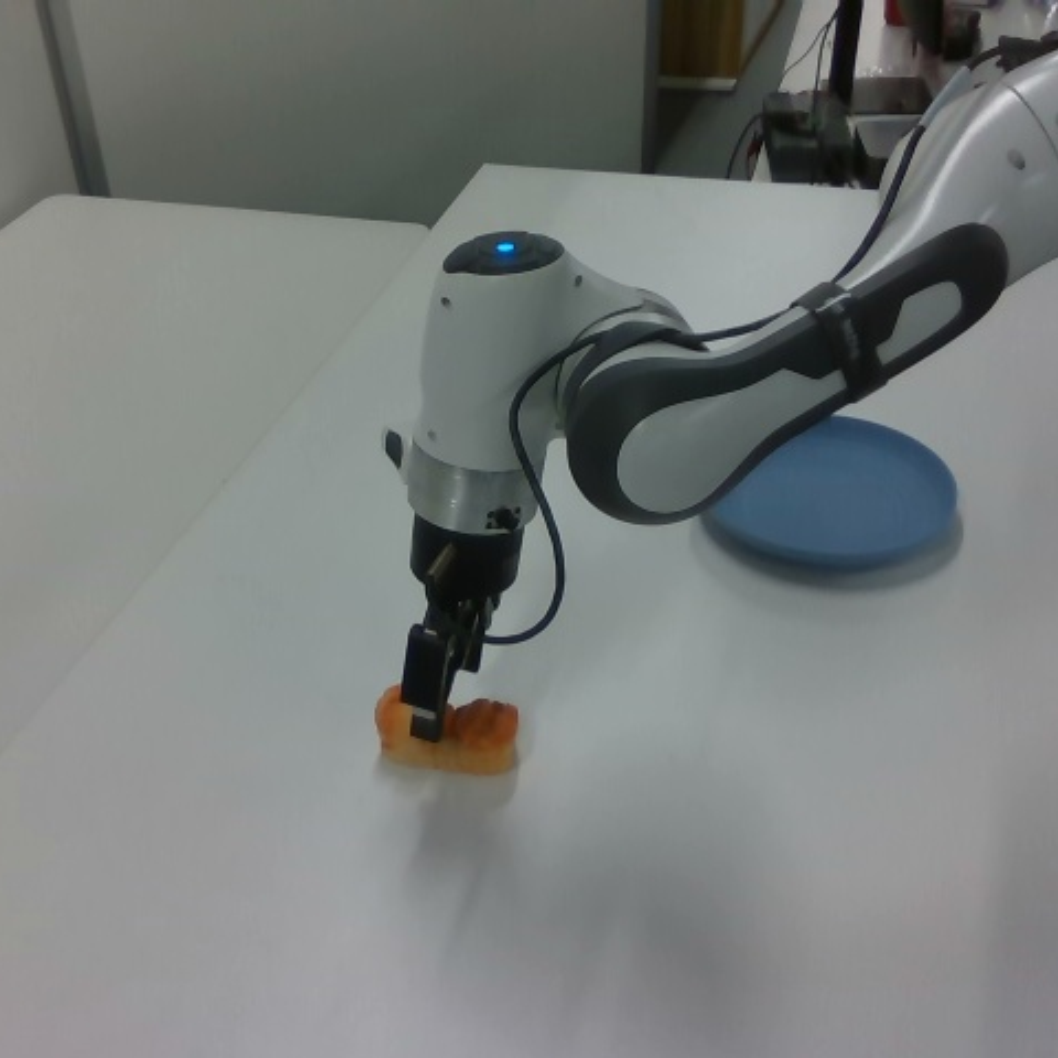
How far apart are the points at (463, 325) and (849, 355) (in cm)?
21.6
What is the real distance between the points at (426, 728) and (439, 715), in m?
0.01
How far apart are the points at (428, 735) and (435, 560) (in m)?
0.13
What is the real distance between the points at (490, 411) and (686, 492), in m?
0.13
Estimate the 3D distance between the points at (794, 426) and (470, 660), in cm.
34.6
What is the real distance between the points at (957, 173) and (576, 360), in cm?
23.2
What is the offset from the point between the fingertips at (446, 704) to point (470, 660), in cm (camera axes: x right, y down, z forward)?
1.9, -2.9, 2.7
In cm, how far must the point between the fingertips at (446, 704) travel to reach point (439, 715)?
5.7
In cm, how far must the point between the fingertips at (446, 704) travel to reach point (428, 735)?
5.7
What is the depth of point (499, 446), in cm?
82.1
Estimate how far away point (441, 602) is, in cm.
88.9
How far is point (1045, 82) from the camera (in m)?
0.75
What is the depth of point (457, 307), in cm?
78.3
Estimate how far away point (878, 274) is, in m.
0.73
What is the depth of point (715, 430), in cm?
73.0
